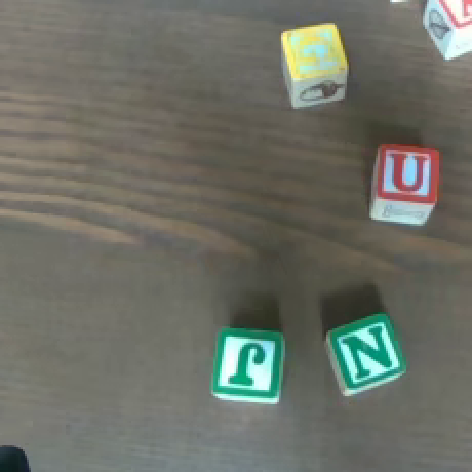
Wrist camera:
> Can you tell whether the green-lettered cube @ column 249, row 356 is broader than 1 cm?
Yes
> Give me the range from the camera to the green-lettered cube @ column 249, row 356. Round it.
12 in from the camera.
